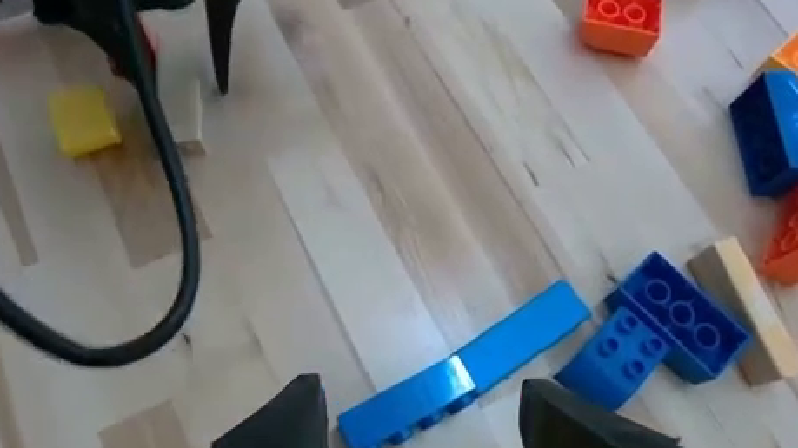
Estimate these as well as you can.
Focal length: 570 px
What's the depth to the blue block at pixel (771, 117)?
The range from the camera to the blue block at pixel (771, 117) is 31.9 cm.
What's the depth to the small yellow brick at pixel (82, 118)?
The range from the camera to the small yellow brick at pixel (82, 118) is 30.8 cm.
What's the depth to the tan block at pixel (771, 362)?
The range from the camera to the tan block at pixel (771, 362) is 28.0 cm.
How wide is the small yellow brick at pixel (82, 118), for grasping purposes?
The small yellow brick at pixel (82, 118) is roughly 3.0 cm across.
